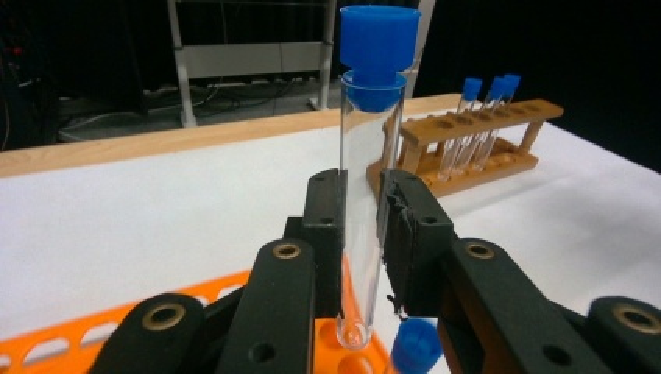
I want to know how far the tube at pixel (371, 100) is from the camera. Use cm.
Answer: 6cm
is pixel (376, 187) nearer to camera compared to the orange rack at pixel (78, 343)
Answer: yes
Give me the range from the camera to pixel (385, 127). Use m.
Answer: 0.07m
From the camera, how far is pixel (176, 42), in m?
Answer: 1.49m
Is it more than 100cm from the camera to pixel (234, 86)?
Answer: yes
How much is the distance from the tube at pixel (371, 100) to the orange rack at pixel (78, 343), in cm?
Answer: 20cm
